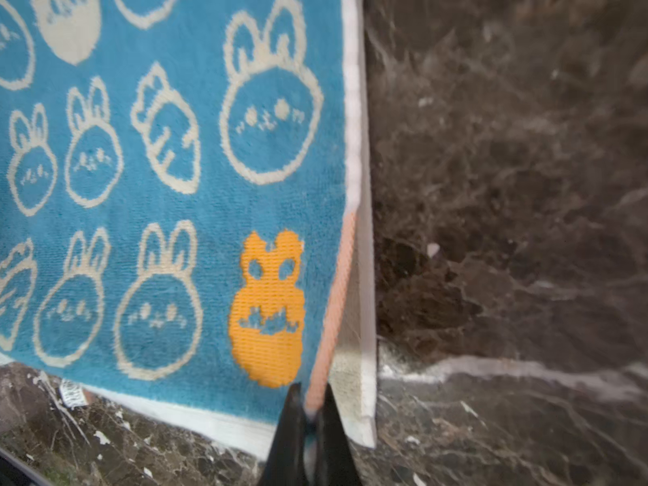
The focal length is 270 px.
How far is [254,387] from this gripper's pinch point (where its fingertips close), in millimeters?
25

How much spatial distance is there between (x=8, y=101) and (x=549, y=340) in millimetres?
310

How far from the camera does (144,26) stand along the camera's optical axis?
120 millimetres

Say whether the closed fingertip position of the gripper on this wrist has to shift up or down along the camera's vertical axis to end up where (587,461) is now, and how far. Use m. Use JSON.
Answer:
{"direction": "down", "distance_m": 0.023}

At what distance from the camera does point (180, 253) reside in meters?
0.123

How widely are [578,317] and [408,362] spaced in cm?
5.9

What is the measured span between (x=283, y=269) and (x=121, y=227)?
0.095m

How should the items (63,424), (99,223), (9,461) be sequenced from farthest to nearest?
1. (9,461)
2. (63,424)
3. (99,223)

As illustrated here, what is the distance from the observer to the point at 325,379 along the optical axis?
0.086 meters

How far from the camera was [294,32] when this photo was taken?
3.88 inches

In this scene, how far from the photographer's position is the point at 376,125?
0.107 m

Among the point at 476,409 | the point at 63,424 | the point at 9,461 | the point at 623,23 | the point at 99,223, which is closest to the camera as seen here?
the point at 623,23

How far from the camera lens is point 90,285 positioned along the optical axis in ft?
0.463

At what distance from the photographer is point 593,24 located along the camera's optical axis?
84mm

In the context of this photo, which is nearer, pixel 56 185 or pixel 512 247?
pixel 512 247

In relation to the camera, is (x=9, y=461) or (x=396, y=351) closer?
(x=396, y=351)

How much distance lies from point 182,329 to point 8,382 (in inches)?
12.50

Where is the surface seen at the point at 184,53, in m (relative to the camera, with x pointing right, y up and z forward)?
(-0.060, 0.076, 0.113)

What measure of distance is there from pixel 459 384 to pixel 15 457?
48.0 cm

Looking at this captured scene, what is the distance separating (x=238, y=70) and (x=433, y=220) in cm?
9.4

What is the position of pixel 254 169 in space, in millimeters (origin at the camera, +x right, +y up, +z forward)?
(-29, 27, 109)

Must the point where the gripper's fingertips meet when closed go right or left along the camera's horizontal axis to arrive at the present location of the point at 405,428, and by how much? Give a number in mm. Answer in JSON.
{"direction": "right", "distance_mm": 43}

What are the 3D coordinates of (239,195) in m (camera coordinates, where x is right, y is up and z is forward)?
(-0.035, 0.018, 0.112)

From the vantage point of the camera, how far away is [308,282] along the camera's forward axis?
103 mm

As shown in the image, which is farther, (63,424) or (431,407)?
(63,424)

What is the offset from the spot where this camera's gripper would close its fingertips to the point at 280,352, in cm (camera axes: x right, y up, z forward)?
(-1.0, 1.1, 1.1)

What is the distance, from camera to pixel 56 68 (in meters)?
0.142
